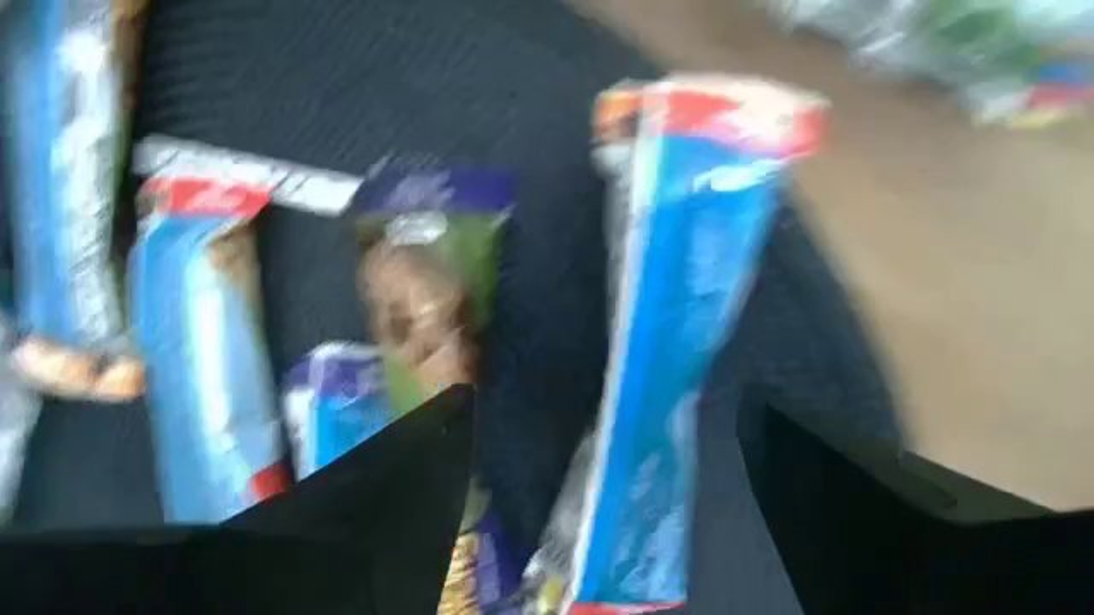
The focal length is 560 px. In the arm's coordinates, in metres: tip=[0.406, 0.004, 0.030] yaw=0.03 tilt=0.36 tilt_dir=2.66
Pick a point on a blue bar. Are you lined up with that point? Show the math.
Blue bar: pixel (676, 325)
Spot straight below the gripper: (614, 393)
Offset right in the image ≈ 0.011 m
Offset up in the image ≈ 0.016 m
Image right, in the arm's axes = (cos(yaw), sin(yaw)) = (cos(0.03), sin(0.03)) = (1.000, 0.030)
Image up, in the arm's axes = (-sin(yaw), cos(yaw)) = (-0.030, 1.000)
Move = offset right × image right + offset up × image up = 0.011 × (1.000, 0.030) + 0.016 × (-0.030, 1.000) = (0.011, 0.016) m
New position = tip + move = (0.406, 0.004) + (0.011, 0.016) = (0.417, 0.020) m
Distance to move = √(0.011² + 0.016²) = 0.019 m
Lined up (within 0.02 m)? 0.019 < 0.02, so yes
